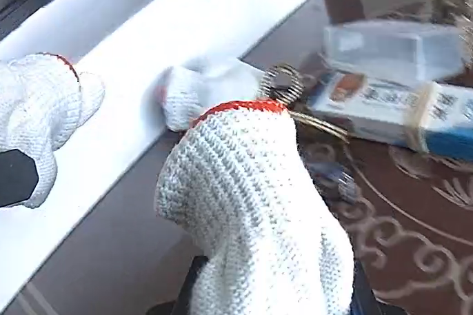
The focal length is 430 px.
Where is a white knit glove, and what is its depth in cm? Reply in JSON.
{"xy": [272, 292], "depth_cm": 9.2}
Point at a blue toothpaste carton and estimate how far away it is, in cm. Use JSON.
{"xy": [436, 118], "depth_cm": 23.8}
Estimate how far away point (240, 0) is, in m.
0.398
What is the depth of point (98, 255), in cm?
29.0
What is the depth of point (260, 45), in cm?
42.2
